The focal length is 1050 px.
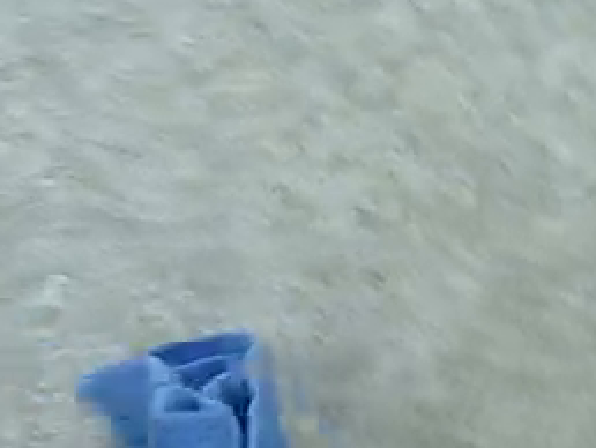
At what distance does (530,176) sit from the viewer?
29.6 centimetres

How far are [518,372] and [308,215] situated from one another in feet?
0.230

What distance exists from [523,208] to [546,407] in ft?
0.180

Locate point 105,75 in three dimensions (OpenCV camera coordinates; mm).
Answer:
(-50, -38, 277)

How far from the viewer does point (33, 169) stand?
0.874 feet

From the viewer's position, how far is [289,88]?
0.942 feet

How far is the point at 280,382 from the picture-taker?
266 millimetres

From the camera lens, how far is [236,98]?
28.3 centimetres

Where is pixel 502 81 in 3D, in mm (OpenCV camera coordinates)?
(57, -39, 302)

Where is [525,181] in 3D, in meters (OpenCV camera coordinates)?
(0.063, -0.012, 0.295)

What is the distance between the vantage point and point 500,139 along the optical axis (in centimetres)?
29.7

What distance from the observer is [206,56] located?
0.934 ft

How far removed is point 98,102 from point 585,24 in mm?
141

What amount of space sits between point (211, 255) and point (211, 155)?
27mm

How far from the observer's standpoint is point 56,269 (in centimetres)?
26.1

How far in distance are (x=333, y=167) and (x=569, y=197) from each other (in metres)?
0.067

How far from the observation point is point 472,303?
0.282 m

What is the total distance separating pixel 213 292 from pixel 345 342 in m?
0.037
